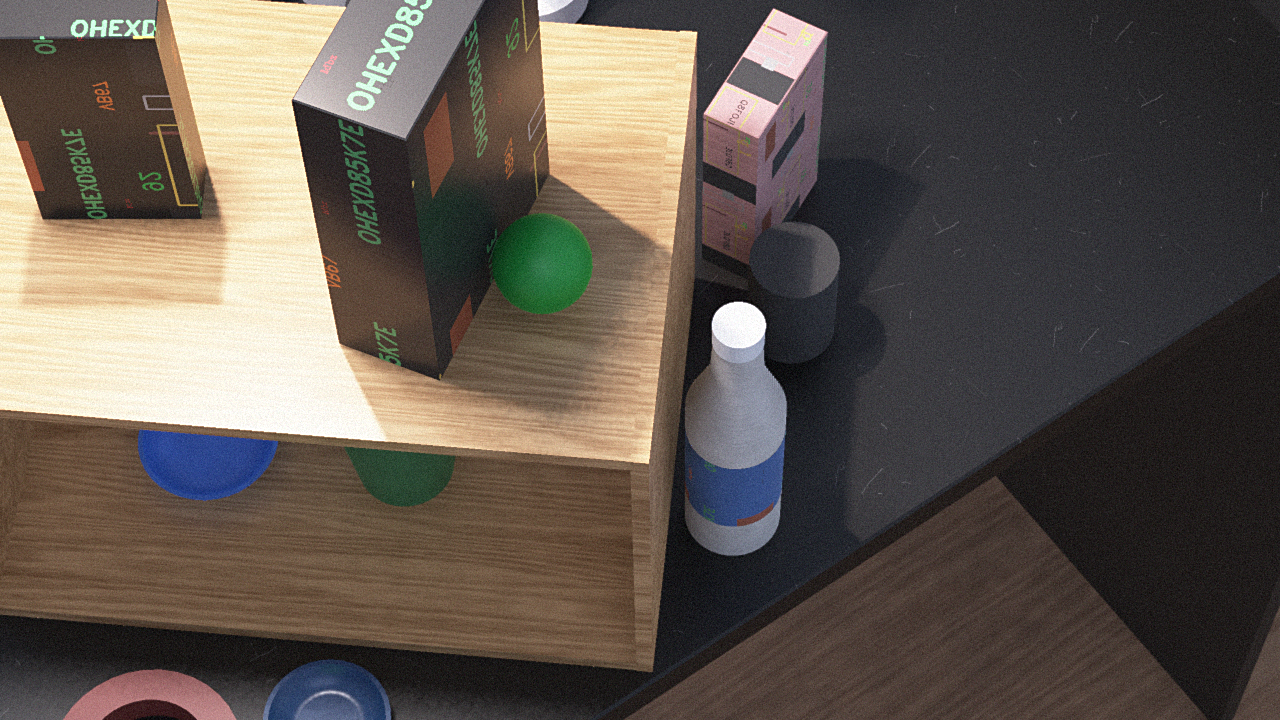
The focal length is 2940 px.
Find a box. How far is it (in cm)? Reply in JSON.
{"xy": [762, 139], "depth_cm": 180.6}
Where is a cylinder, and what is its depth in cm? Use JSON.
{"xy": [794, 289], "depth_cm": 184.2}
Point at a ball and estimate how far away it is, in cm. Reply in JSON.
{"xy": [542, 263], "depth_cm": 157.1}
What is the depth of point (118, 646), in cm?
181.3
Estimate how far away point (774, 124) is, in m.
1.816
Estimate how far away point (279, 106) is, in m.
1.686
